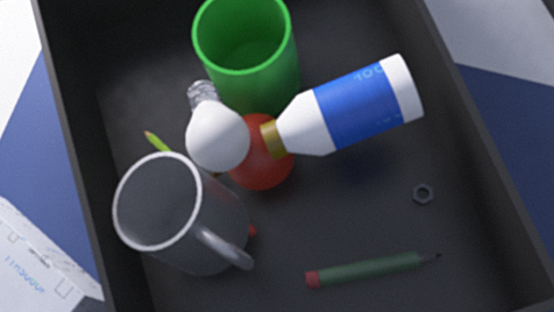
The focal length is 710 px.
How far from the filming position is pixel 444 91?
0.57 m

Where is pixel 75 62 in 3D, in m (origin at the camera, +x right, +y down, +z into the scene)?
(-0.190, -0.088, 0.657)

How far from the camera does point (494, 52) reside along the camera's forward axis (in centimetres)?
66.4

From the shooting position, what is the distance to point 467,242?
613 mm

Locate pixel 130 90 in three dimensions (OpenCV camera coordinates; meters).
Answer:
(-0.144, -0.065, 0.693)

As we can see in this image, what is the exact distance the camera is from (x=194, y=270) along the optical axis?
0.58 m

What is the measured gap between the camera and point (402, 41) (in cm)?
65.3

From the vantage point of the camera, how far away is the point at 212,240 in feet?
1.71

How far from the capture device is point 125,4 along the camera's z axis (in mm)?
691

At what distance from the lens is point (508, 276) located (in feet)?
1.95

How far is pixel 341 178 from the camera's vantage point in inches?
25.28

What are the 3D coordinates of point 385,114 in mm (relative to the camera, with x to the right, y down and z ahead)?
(81, -31, 548)
